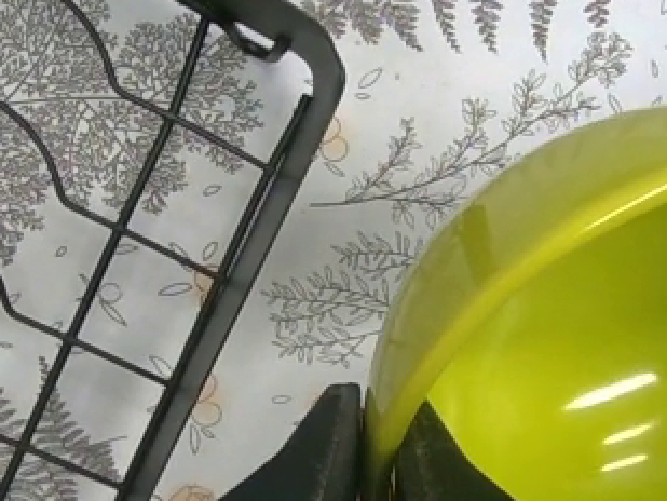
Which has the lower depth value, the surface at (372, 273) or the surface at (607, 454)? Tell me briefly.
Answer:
The surface at (607, 454), by the look of it.
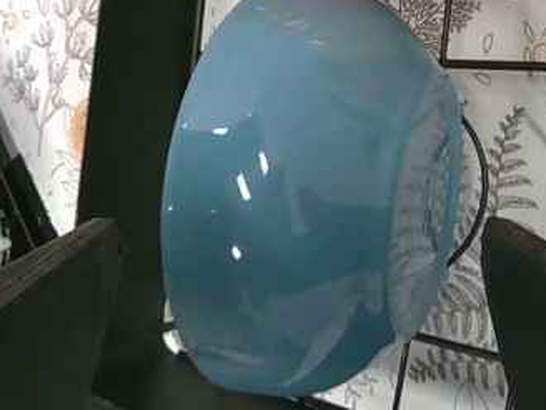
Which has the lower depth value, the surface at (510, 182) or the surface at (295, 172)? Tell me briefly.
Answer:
The surface at (295, 172), by the look of it.
